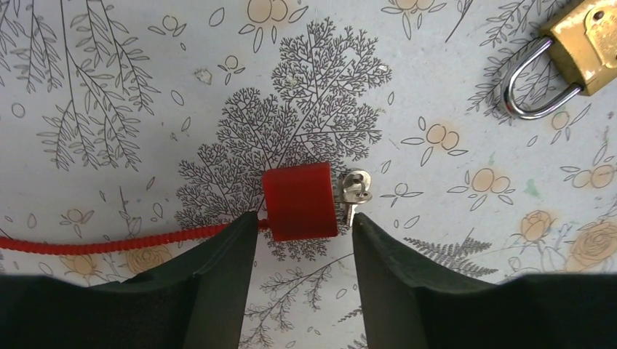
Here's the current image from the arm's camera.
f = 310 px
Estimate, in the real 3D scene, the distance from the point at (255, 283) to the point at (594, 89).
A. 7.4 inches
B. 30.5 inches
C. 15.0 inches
A.
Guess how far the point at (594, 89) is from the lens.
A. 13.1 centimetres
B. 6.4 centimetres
A.
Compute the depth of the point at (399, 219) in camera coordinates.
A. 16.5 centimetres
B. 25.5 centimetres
A.
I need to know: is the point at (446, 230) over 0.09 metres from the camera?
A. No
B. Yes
B.
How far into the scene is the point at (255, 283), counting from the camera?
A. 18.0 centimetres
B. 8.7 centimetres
A.
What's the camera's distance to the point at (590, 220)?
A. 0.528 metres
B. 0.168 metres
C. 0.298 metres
B.
